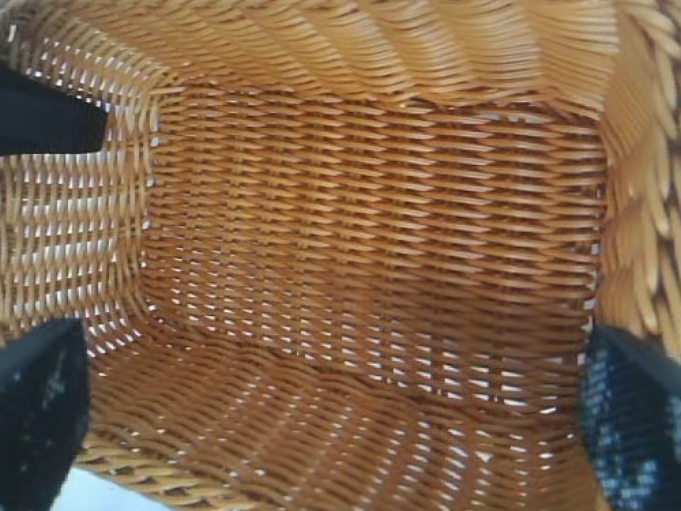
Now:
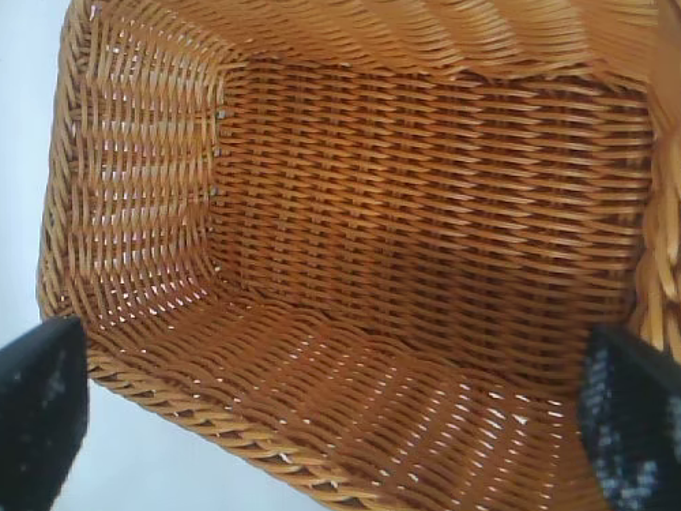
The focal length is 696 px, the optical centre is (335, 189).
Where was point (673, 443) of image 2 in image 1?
on the gripper
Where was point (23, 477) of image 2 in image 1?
on the gripper
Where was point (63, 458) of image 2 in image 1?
on the gripper
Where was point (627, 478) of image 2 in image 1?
on the gripper
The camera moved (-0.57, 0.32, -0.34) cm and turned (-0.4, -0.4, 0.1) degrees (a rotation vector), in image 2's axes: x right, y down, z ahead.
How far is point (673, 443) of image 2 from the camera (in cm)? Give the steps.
In image 1: it moves with the camera, so can't triangulate
Depth by eye ~ 9.4 cm
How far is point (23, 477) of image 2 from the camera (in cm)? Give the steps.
In image 1: it moves with the camera, so can't triangulate
Depth by eye ~ 9.9 cm
